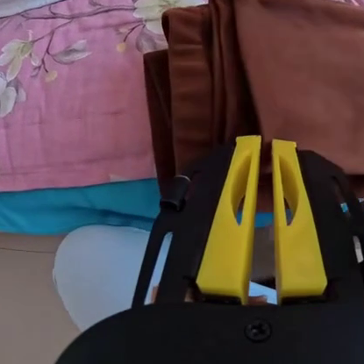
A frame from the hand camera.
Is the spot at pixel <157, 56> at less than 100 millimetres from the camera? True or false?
False
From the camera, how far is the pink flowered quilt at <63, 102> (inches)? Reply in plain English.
Measured from the camera, the pink flowered quilt at <63, 102> is 12.1 inches away.
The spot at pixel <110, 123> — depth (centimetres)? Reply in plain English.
The distance between the lens and the spot at pixel <110, 123> is 29.9 centimetres.
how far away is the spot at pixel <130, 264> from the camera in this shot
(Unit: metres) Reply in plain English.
From where the picture was taken, the spot at pixel <130, 264> is about 0.309 metres away.
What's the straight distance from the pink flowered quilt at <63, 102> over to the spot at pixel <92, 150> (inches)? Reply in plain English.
The pink flowered quilt at <63, 102> and the spot at pixel <92, 150> are 3.1 inches apart.
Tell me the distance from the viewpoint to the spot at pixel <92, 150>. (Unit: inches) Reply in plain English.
The range from the camera to the spot at pixel <92, 150> is 11.9 inches.
